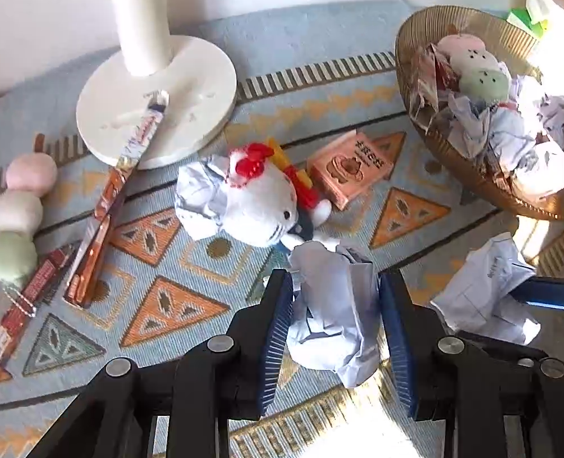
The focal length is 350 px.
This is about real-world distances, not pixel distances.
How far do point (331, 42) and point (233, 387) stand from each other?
360 mm

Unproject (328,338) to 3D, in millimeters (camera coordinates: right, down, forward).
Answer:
(16, 40, 121)

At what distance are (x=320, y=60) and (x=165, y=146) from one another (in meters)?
0.183

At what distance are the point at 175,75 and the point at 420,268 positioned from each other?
0.888 ft

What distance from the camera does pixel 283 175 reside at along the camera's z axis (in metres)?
0.208

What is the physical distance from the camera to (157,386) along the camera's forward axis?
74 millimetres

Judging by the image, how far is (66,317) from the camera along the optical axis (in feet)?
0.719

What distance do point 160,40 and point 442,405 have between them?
1.049 feet

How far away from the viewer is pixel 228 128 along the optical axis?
0.287m

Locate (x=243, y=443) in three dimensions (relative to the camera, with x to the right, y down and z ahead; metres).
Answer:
(-0.031, 0.144, 0.199)

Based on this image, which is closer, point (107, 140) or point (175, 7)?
point (107, 140)

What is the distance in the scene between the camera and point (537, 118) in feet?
0.859

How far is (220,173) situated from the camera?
226 millimetres

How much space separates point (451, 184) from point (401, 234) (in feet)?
0.246

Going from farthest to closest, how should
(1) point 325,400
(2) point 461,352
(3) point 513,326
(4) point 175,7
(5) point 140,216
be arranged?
1. (4) point 175,7
2. (5) point 140,216
3. (1) point 325,400
4. (3) point 513,326
5. (2) point 461,352

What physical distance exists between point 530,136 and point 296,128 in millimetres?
216

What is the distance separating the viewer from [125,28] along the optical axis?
9.22 inches

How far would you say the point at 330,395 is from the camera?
21.5cm

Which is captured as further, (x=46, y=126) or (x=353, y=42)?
(x=353, y=42)

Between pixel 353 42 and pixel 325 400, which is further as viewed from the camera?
pixel 353 42

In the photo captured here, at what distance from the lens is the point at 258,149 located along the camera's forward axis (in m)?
0.205

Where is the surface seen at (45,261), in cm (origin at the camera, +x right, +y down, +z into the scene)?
(-17.9, 2.9, 21.5)

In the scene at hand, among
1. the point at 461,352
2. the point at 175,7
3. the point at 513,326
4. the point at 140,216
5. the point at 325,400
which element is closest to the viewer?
the point at 461,352
